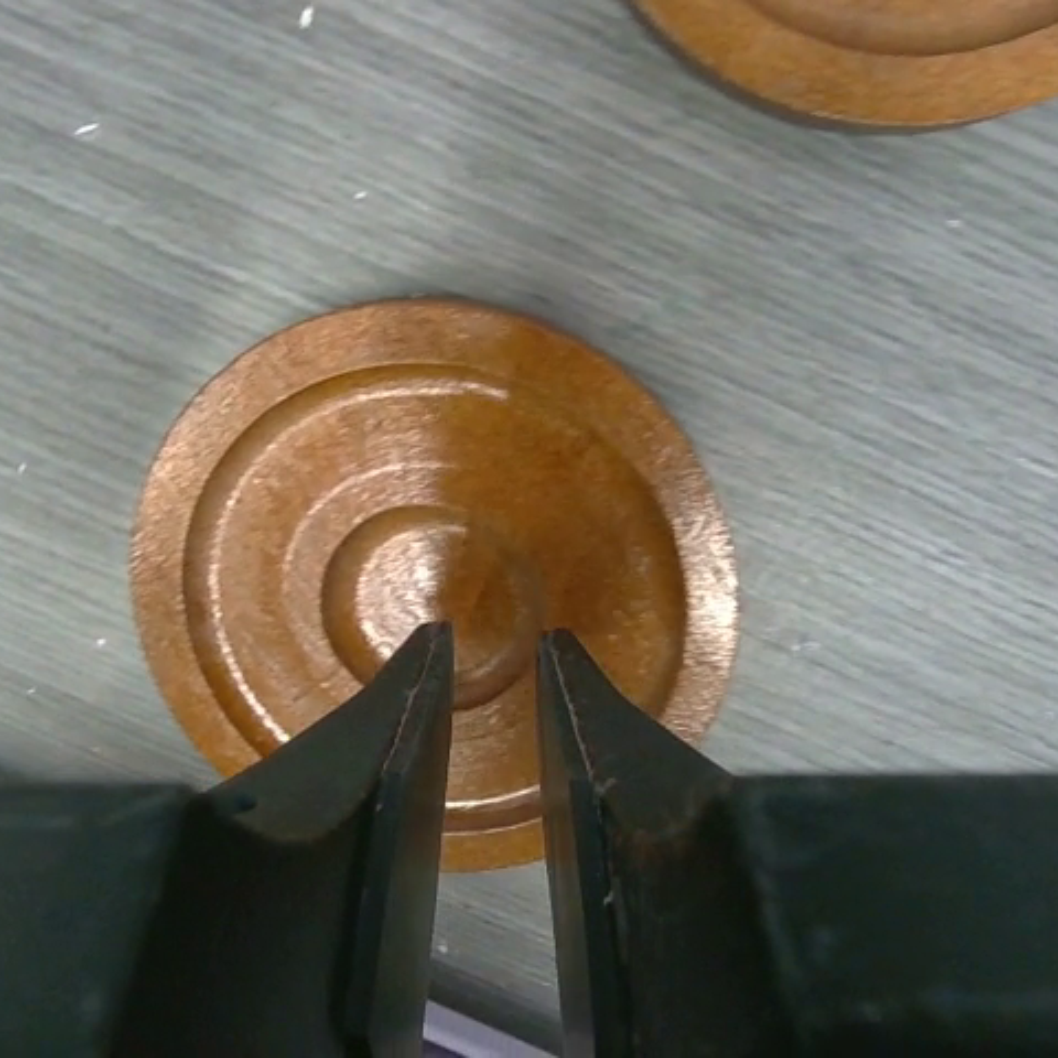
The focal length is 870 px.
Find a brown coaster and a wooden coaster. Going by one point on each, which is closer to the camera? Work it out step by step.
Brown coaster: at (406, 463), depth ~ 14.9 cm
Wooden coaster: at (836, 60), depth ~ 12.3 cm
Comparison: 12.3 < 14.9
Closer: wooden coaster
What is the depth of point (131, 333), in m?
0.156
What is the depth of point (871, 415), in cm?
14.8
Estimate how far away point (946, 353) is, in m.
0.143
